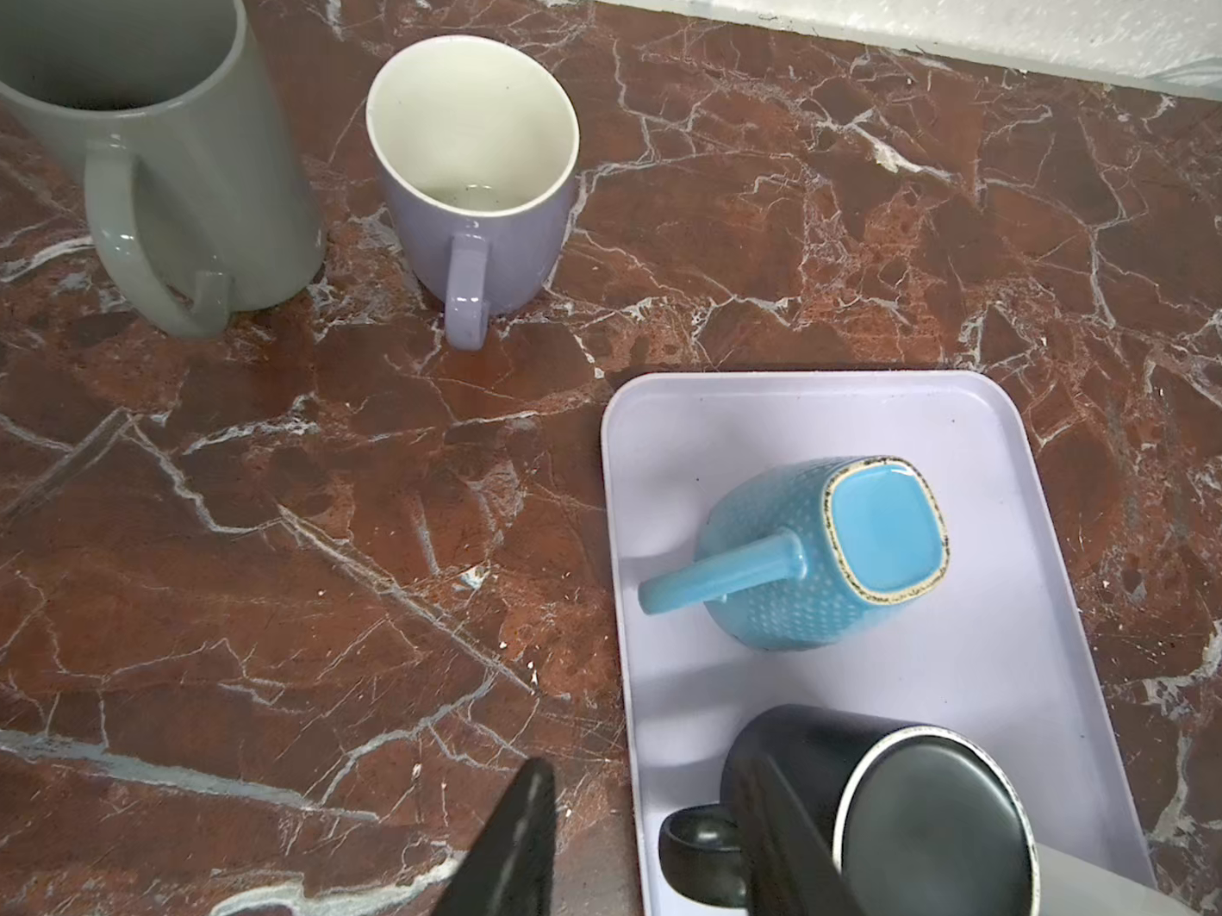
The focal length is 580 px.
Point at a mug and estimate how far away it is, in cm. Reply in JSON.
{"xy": [108, 40], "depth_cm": 22.4}
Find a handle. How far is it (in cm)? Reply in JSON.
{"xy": [108, 179], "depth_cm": 18.7}
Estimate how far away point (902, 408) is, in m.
0.361
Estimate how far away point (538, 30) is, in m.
0.380
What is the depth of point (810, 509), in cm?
21.5
